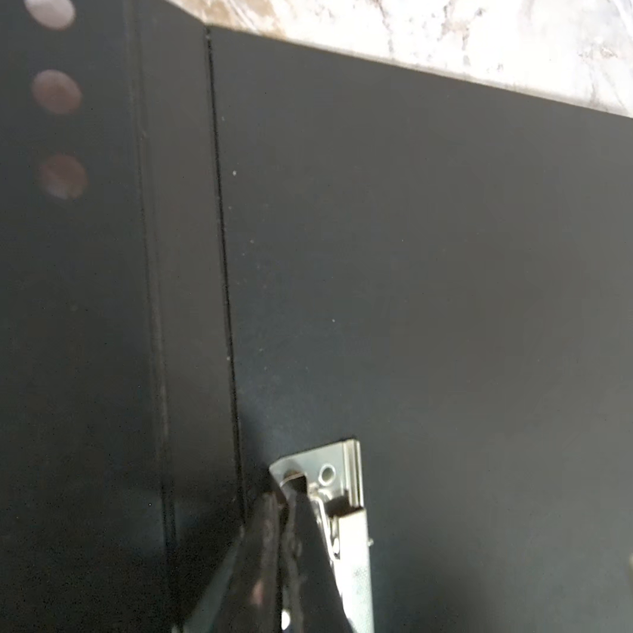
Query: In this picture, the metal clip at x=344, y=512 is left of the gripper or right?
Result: right
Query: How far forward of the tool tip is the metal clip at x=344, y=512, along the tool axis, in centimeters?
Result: about 1.1 cm
